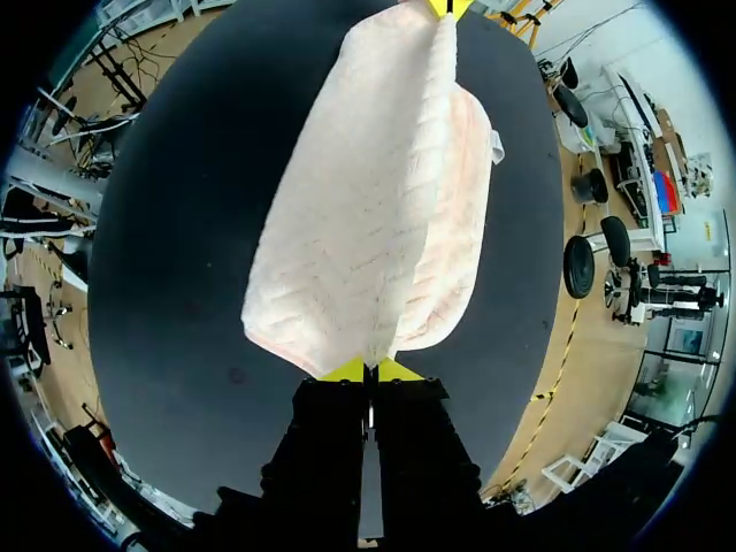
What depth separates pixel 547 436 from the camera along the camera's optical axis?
4.213 feet

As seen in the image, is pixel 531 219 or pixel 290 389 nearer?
pixel 290 389

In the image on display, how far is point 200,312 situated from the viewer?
20.0 cm

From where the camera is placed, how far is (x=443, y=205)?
0.710 feet

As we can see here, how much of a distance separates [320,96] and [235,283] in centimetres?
21.0

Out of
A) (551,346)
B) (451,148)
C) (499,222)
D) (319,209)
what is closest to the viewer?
(319,209)

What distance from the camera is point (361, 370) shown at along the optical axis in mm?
95

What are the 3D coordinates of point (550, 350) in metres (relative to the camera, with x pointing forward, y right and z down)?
(1.224, 1.161, 0.508)

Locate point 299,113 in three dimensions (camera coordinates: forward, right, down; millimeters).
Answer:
(219, -83, -179)

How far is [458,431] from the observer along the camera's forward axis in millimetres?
258

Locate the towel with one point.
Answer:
(374, 219)

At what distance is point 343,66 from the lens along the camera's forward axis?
0.193 metres

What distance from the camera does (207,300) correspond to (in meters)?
0.202

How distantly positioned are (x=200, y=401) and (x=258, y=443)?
0.272 feet

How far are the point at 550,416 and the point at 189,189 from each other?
7.475ft

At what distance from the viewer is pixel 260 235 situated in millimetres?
214

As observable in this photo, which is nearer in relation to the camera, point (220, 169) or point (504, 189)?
point (220, 169)

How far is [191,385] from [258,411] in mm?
86
